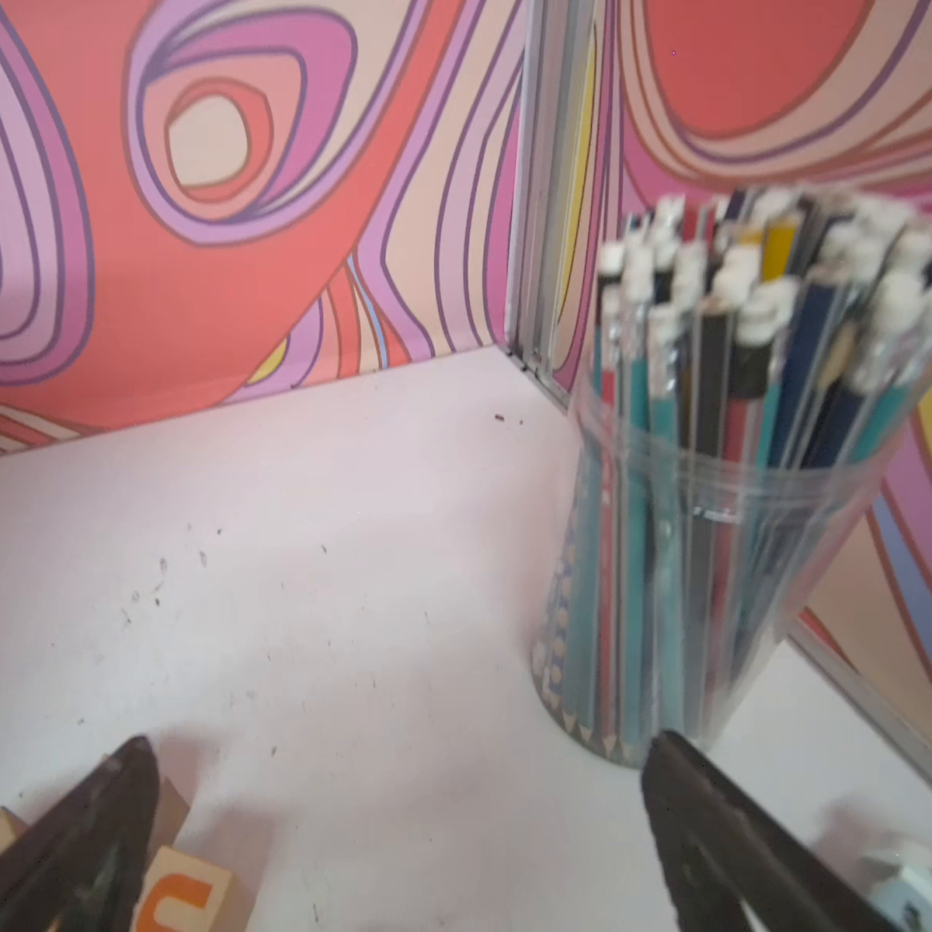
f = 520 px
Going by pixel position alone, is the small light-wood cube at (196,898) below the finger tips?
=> Yes.
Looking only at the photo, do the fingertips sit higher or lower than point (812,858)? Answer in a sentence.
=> In the photo, the fingertips appear higher than point (812,858).
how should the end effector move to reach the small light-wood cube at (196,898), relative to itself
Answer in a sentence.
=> To bring the fingertips to the small light-wood cube at (196,898), the gripper must move 7.1 centimeters to the left, 10.8 centimeters down and 3.1 centimeters forward.
